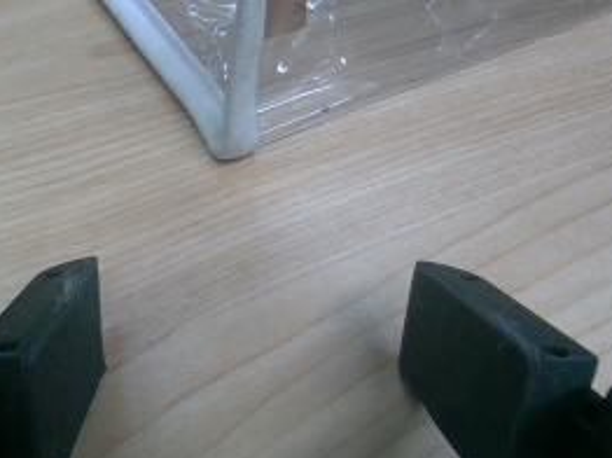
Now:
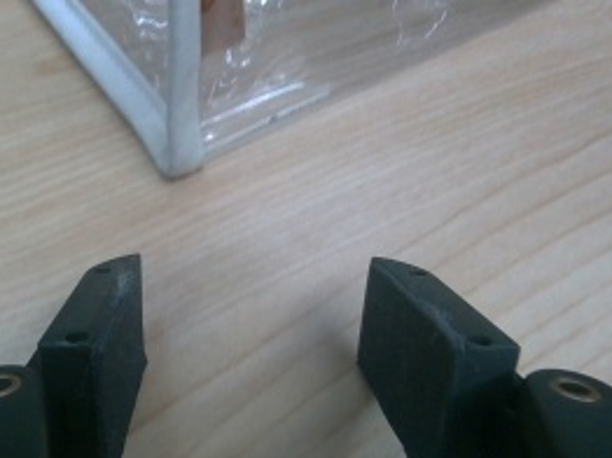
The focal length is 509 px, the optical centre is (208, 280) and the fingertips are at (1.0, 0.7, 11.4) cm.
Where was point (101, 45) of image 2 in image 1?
[158, 30]
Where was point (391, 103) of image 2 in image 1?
[444, 101]
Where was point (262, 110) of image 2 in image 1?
[316, 101]
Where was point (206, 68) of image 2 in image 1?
[265, 55]
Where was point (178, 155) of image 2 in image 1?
[233, 136]
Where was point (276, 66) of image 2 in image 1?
[331, 60]
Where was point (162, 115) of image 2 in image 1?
[217, 99]
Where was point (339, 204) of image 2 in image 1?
[390, 196]
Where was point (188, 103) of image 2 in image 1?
[247, 84]
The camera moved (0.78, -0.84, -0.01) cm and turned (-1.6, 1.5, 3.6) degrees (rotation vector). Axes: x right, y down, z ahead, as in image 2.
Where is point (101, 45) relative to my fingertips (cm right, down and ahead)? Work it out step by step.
In image 1: (158, 30)
Lens distortion: small
Corrected for the turn = (158, 30) rotated by (1.6, -1.5, -3.6) degrees = (127, 15)
Shift in y = 15 - 45 = -30 px
Pixels from centre = 15 - 280 = -265 px
Depth = (focal length × move down - pixels from centre × move ahead) / shift = (509 × (-0.84) - (-265) × (-0.01)) / (-30) = (-427.56 - 2.65) / (-30) = -430.21 / (-30) = 14.3 cm
Right of the camera = (x - centre x) × depth / focal length = (101 - 208) × 14.3 / 509 = -3.0 cm
Down from the camera = (y - centre y) × depth / focal length = (45 - 280) × 14.3 / 509 = -6.6 cm
Offset = (right, down, depth) - fingertips = (-3.0, -6.6, 14.3) - (1.0, 0.7, 11.4) = (-4.0, -7.3, 2.9) cm
Would the fingertips close on that exact spot? no
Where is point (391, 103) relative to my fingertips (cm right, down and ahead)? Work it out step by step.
In image 1: (444, 101)
Lens distortion: small
Corrected for the turn = (444, 101) rotated by (1.6, -1.5, -3.6) degrees = (418, 73)
Shift in y = 73 - 103 = -30 px
Pixels from centre = 73 - 280 = -207 px
Depth = (focal length × move down - pixels from centre × move ahead) / shift = (509 × (-0.84) - (-207) × (-0.01)) / (-30) = (-427.56 - 2.07) / (-30) = -429.63 / (-30) = 14.3 cm
Right of the camera = (x - centre x) × depth / focal length = (391 - 208) × 14.3 / 509 = 5.1 cm
Down from the camera = (y - centre y) × depth / focal length = (103 - 280) × 14.3 / 509 = -5.0 cm
Offset = (right, down, depth) - fingertips = (5.1, -5.0, 14.3) - (1.0, 0.7, 11.4) = (4.1, -5.7, 2.9) cm
Would the fingertips close on that exact spot? no
